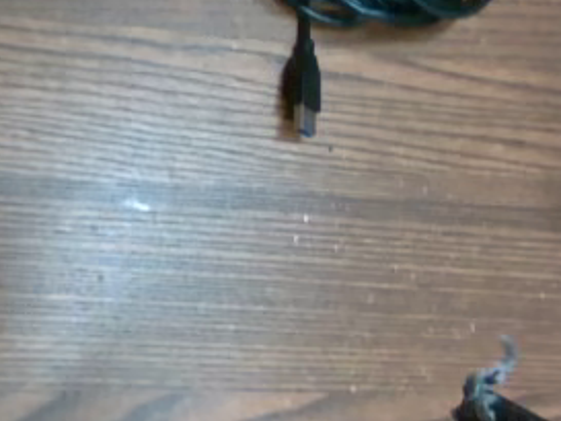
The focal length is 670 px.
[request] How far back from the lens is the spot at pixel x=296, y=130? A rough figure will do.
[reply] 0.31 m from the camera.
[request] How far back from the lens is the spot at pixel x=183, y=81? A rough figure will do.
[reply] 0.31 m from the camera.
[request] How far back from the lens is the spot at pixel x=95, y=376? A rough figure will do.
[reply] 0.28 m from the camera.
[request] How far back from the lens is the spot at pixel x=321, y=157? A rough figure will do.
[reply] 0.33 m from the camera.
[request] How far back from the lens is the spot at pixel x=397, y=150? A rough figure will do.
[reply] 0.35 m from the camera.
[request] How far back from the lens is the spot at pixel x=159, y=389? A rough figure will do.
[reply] 0.29 m from the camera.
